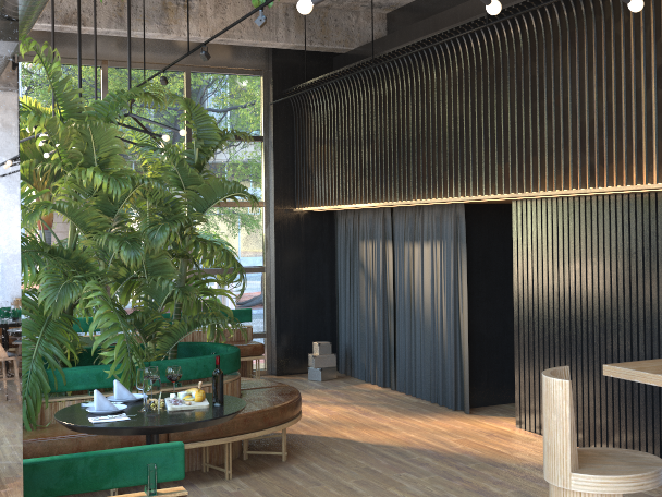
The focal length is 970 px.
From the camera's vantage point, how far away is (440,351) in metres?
9.68

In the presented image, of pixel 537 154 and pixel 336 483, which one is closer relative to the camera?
pixel 336 483

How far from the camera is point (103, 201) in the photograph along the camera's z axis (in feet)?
25.2

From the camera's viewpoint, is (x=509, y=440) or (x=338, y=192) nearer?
(x=509, y=440)

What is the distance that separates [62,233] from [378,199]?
3772 millimetres

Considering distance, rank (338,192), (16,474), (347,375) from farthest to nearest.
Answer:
(347,375) → (338,192) → (16,474)

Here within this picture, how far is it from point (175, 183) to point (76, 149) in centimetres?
86

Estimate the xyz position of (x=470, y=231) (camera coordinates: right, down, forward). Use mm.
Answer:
(1391, -168, 9523)

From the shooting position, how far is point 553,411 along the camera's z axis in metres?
4.27

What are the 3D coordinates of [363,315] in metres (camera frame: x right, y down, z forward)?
(0.39, 0.79, 11.44)

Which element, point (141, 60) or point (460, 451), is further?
point (141, 60)

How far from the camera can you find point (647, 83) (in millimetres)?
6135

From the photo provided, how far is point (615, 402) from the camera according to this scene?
7284mm

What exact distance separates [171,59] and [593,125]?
249 inches

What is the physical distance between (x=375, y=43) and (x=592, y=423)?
5.42 metres

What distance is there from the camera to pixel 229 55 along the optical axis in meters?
11.9

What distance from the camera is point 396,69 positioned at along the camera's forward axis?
31.0 ft

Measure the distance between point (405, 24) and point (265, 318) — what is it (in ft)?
13.1

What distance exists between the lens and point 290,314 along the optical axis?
12104 millimetres

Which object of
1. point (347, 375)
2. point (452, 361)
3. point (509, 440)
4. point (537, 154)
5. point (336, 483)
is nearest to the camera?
point (336, 483)

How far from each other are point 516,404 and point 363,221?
3529 mm

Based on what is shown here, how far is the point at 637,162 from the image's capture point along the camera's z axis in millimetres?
6237

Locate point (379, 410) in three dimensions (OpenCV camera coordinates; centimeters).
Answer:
(49, 159, 960)
